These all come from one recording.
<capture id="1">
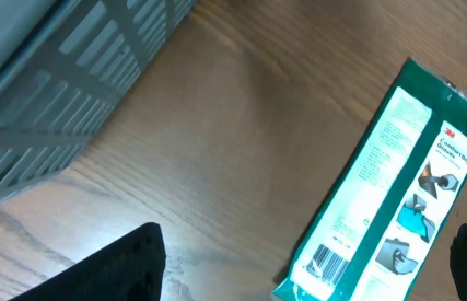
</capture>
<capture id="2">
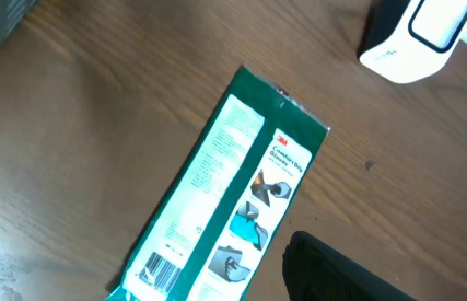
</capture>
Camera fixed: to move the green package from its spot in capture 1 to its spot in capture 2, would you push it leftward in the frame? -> yes
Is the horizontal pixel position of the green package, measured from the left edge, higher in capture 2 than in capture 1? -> no
